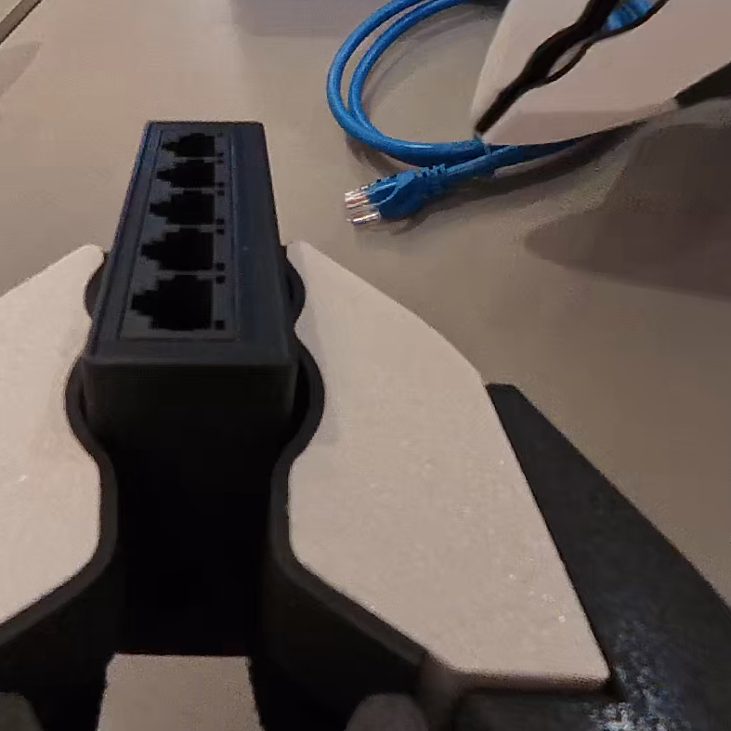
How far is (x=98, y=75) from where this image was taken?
1.339ft

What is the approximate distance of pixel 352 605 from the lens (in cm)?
7.0

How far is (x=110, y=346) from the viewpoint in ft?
0.260

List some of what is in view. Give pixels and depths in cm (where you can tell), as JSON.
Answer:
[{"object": "black ethernet switch", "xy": [195, 250], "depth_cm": 10.4}, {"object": "coiled blue ethernet cord", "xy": [383, 85]}]

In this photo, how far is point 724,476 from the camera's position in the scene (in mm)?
217

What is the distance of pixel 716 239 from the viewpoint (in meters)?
0.256

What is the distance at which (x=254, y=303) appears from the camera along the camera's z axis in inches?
3.54

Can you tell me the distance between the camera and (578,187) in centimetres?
28.0

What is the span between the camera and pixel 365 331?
0.105m
